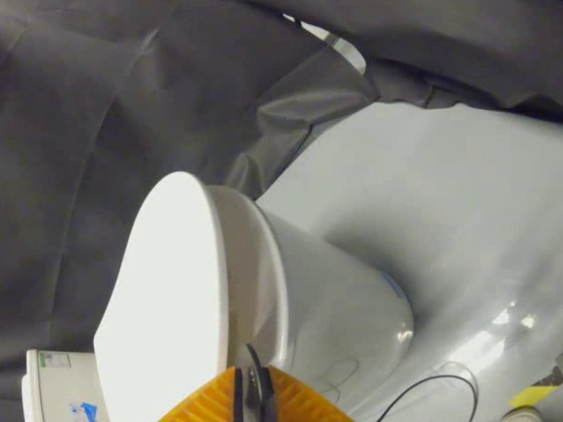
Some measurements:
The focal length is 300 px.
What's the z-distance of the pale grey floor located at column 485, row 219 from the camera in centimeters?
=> 43.6 centimetres
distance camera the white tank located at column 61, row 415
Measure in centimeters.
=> 27.0 centimetres
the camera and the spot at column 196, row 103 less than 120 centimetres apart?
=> yes
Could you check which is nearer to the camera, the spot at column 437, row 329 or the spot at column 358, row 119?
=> the spot at column 437, row 329
